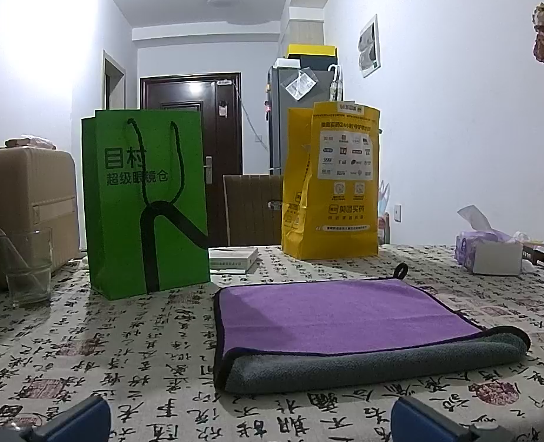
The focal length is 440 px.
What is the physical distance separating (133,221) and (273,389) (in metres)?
0.372

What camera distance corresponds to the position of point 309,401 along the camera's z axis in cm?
30.9

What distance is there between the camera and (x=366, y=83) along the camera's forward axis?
2817mm

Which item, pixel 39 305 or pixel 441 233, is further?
pixel 441 233

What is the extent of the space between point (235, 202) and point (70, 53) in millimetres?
2144

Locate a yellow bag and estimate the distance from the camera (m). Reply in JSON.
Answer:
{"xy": [331, 183], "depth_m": 0.833}

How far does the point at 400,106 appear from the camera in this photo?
222.0 centimetres

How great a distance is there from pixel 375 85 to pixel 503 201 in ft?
4.985

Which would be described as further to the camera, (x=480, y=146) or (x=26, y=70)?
(x=26, y=70)

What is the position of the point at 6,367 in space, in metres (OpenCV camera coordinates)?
(-0.254, 0.132, 0.347)

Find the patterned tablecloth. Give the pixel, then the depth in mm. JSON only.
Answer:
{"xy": [149, 371], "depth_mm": 358}

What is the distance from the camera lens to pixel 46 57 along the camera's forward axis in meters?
2.771

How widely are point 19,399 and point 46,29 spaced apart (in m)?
3.290

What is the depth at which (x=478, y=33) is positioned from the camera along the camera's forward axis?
137.2 centimetres

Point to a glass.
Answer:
[28, 268]

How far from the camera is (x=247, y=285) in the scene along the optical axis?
25.22 inches

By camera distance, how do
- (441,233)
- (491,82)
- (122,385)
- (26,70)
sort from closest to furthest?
(122,385) < (491,82) < (441,233) < (26,70)

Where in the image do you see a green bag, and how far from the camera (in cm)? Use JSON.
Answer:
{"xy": [146, 200], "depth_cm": 61.3}

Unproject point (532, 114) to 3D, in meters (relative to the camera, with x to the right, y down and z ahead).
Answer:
(0.775, -0.348, 1.128)

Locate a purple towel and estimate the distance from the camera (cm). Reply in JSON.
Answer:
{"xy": [337, 315], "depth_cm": 50.2}

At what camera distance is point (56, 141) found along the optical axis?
2818 mm

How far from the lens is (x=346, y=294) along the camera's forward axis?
0.588m
